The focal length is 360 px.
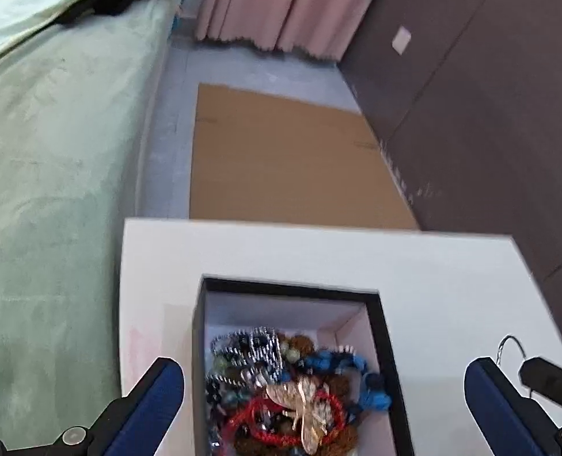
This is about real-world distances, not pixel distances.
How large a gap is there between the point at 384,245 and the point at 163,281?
195 millimetres

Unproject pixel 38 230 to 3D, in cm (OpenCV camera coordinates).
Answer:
(-18.0, -0.2, 21.7)

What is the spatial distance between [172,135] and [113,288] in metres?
0.844

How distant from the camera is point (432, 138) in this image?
1010mm

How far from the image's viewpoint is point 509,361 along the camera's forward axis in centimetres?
26.9

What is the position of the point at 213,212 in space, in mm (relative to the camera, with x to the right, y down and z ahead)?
(-166, -39, 859)

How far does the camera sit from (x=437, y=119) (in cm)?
99.1

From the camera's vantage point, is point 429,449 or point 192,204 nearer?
point 429,449

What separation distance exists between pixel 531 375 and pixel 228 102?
1197mm

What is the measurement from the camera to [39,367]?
6.46 inches

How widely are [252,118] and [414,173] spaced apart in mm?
567

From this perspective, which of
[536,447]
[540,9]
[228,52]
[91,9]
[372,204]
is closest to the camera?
[536,447]

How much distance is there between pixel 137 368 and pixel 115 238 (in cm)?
11.1

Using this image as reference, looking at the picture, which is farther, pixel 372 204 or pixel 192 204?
pixel 372 204

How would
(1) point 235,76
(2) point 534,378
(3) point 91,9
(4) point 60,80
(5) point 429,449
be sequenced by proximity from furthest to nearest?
(1) point 235,76, (3) point 91,9, (4) point 60,80, (5) point 429,449, (2) point 534,378

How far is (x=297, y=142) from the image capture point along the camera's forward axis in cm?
114.2

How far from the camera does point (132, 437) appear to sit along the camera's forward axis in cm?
7.2

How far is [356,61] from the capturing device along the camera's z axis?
1.480 meters

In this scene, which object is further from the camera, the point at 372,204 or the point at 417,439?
the point at 372,204

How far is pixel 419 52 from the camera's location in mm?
1076

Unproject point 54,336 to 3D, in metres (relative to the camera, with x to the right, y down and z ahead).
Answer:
(-0.143, 0.062, 0.180)

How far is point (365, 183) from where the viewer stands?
1.112 m

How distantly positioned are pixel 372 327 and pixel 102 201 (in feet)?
0.728
